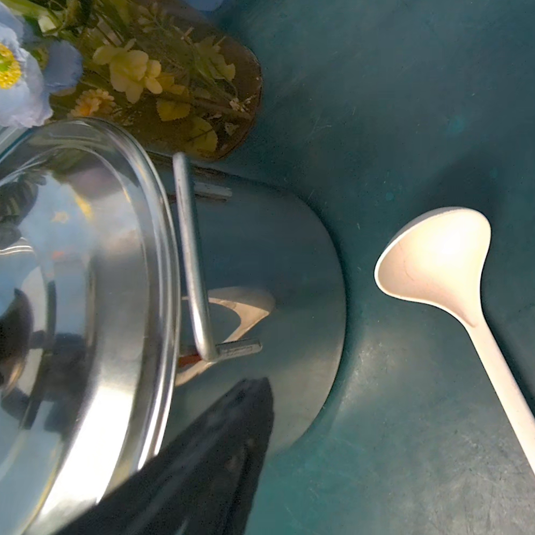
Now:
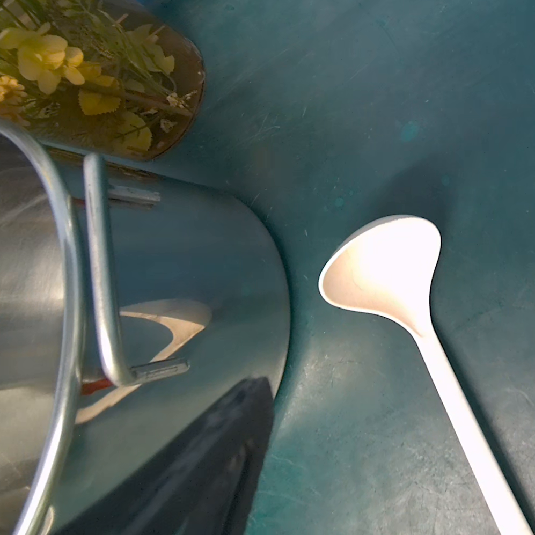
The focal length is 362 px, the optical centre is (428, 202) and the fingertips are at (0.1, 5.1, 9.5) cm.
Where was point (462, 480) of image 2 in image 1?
[516, 470]
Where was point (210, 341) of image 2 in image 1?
[274, 326]
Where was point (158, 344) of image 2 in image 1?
[229, 327]
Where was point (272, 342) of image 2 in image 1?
[329, 329]
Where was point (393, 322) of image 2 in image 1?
[444, 312]
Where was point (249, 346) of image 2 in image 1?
[309, 332]
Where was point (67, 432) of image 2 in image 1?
[169, 393]
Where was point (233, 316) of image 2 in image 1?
[295, 304]
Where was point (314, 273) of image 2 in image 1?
[368, 265]
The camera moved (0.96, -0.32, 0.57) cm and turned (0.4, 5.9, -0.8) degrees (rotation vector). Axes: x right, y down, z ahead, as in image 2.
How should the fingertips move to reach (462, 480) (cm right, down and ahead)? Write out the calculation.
Same point in image 1: (516, 470)
Lens distortion: small
Corrected for the turn = (516, 470) rotated by (-0.4, -5.9, 0.8) degrees = (474, 470)
Parallax in x = 474 - 462 = 12 px
Pixels from centre = 474 - 428 = 46 px
Depth = (focal length * move right - pixels from centre * move ahead) / parallax = (362 * 0.96 - 46 * 0.57) / 12 = (347.52 - 26.22) / 12 = 321.3 / 12 = 26.8 cm
Right of the camera ~ 2.5 cm
Down from the camera ~ 19.3 cm
Offset = (right, down, depth) - fingertips = (2.5, 19.3, 26.8) - (0.1, 5.1, 9.5) = (2.4, 14.2, 17.3) cm
Would the fingertips close on that exact spot? no
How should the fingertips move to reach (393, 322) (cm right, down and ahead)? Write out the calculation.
Same point in image 1: (444, 312)
Lens distortion: small
Corrected for the turn = (444, 312) rotated by (-0.4, -5.9, 0.8) degrees = (405, 315)
Parallax in x = 405 - 393 = 12 px
Pixels from centre = 405 - 428 = -23 px
Depth = (focal length * move right - pixels from centre * move ahead) / parallax = (362 * 0.96 - (-23) * 0.57) / 12 = (347.52 - (-13.11)) / 12 = 360.63 / 12 = 30.1 cm
Right of the camera ~ -3.0 cm
Down from the camera ~ 9.3 cm
Offset = (right, down, depth) - fingertips = (-3.0, 9.3, 30.1) - (0.1, 5.1, 9.5) = (-3.1, 4.2, 20.6) cm
Would the fingertips close on that exact spot? no
